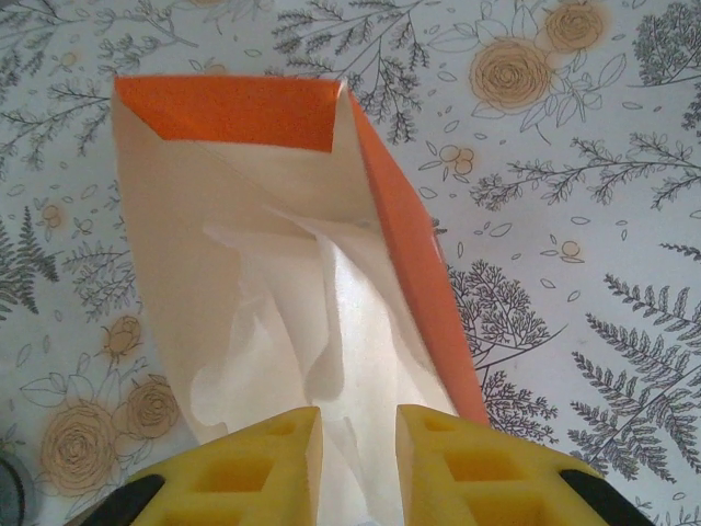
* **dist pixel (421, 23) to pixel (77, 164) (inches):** 8.0
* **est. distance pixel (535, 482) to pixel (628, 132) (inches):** 7.9
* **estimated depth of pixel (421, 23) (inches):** 8.9
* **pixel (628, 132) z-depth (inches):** 7.9
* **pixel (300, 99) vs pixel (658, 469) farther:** pixel (658, 469)
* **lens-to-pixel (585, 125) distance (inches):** 8.1
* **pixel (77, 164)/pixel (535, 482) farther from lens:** pixel (77, 164)
